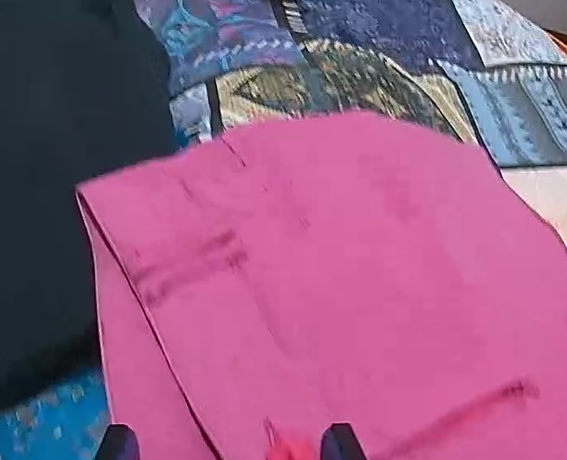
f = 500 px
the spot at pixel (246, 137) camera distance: 25.3 centimetres
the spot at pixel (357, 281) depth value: 21.3 centimetres
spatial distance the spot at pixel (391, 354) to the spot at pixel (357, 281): 3.8 centimetres
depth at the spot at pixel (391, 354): 18.6 centimetres
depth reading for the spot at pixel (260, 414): 15.5 centimetres
